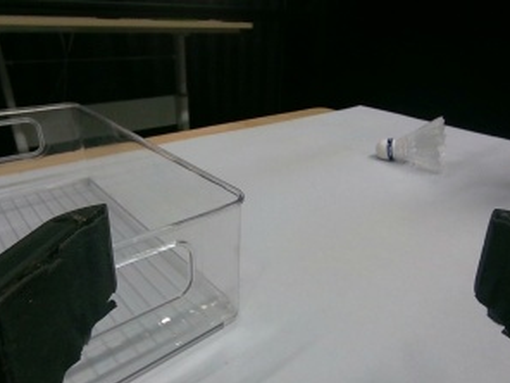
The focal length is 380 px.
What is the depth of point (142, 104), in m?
1.816
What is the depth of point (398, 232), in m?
0.315
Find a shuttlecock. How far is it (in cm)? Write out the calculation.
Position in the image: (416, 149)
Edge pixels: (378, 144), (443, 144)
Size in the image = 443 − 378 = 65 px
Physical size ≈ 7.4 cm
Distance from the camera = focal length × physical size / size in the image = 380 × 7.4 / 65 = 43.3 cm
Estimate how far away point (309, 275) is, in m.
0.258
